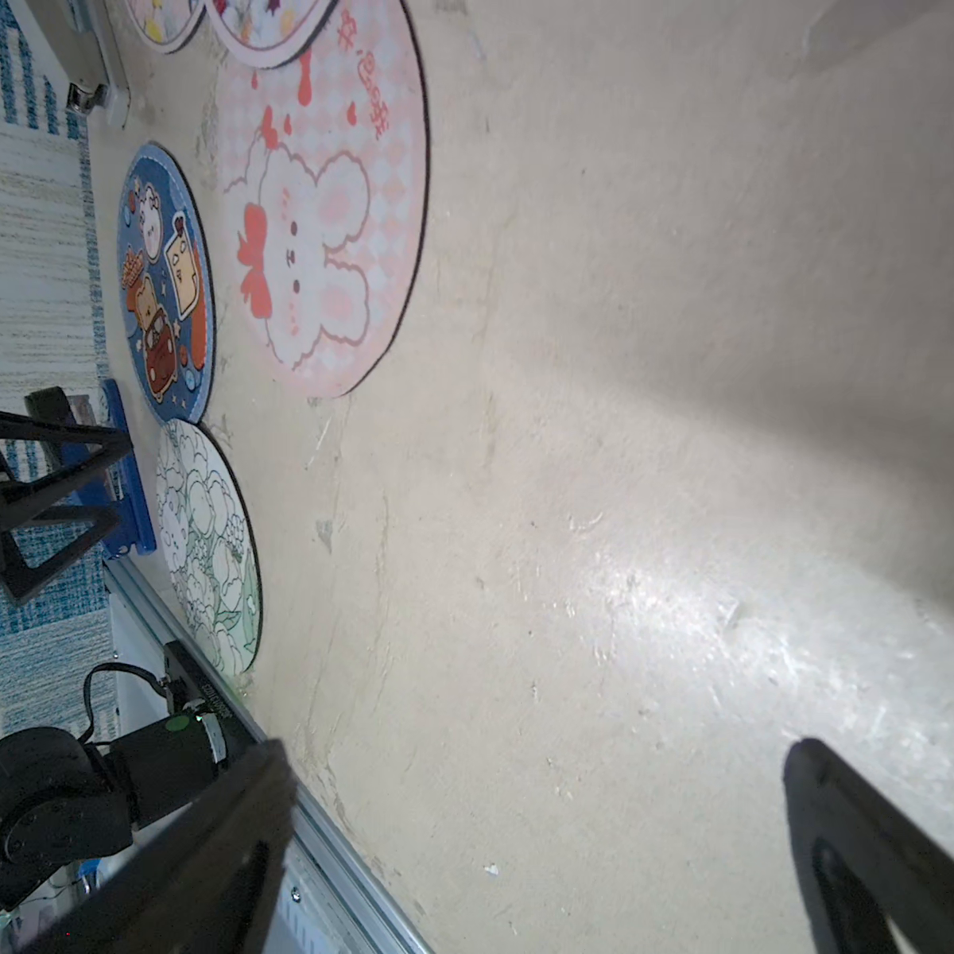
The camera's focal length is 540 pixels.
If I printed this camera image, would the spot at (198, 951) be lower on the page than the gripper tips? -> yes
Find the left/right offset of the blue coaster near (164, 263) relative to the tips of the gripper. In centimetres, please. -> left: 26.1 cm
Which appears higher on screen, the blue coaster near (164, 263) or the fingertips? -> the blue coaster near (164, 263)
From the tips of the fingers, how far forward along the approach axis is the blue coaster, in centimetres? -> 32.5 cm
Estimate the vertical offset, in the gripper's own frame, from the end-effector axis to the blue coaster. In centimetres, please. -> up: 4.4 cm
